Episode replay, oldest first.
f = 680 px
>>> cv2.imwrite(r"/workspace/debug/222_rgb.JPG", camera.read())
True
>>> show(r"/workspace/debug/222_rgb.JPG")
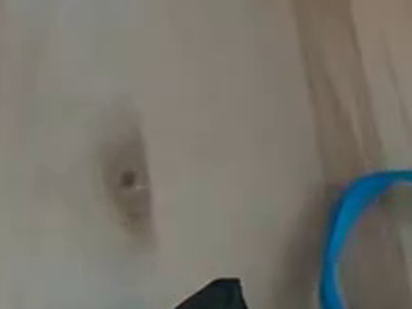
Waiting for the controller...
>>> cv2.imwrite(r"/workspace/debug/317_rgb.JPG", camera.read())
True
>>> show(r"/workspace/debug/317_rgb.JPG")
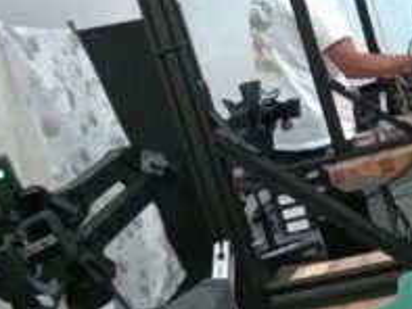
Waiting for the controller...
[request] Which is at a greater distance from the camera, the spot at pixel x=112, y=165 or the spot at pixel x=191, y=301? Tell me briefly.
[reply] My answer is the spot at pixel x=112, y=165.
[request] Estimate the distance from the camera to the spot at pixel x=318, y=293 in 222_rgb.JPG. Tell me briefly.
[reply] 0.120 m, roughly.
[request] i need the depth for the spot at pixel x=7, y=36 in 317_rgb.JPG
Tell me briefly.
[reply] I'd estimate 3.463 m.
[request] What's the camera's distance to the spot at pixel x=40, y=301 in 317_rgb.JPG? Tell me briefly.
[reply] Maybe 0.855 m.
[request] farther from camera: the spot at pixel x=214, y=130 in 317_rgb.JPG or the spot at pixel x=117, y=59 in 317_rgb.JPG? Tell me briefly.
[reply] The farther one is the spot at pixel x=117, y=59 in 317_rgb.JPG.
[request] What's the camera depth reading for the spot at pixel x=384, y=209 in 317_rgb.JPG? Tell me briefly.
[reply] The depth is 1.879 m.
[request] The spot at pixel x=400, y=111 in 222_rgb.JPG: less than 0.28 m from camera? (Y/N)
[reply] Y
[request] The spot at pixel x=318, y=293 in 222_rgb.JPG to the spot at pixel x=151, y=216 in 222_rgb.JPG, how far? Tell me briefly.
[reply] Around 0.033 m.
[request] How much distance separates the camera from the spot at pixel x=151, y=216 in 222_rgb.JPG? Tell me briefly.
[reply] Approximately 0.126 m.
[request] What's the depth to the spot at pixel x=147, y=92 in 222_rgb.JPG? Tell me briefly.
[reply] The depth is 0.133 m.
